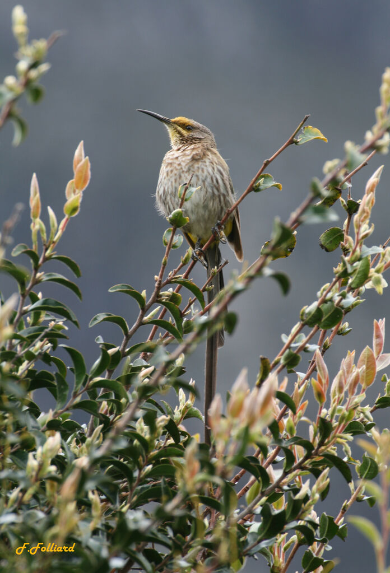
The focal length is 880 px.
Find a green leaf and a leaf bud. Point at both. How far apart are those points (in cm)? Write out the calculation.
Green leaf: pixel (55, 308), depth ≈ 78.7 cm
Leaf bud: pixel (35, 198), depth ≈ 80.0 cm
Offset in the image plane ≈ 10.2 cm
Depth offset = 80.0 − 78.7 = 1.3 cm
Total distance = √(offset in the image plane² + depth offset²) = √(10.2² + 1.3²) = 10.3 cm
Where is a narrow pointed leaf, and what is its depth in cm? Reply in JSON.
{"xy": [77, 366], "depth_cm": 81.1}
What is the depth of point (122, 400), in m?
0.843
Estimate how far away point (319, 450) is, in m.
0.797
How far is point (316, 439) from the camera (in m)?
0.805
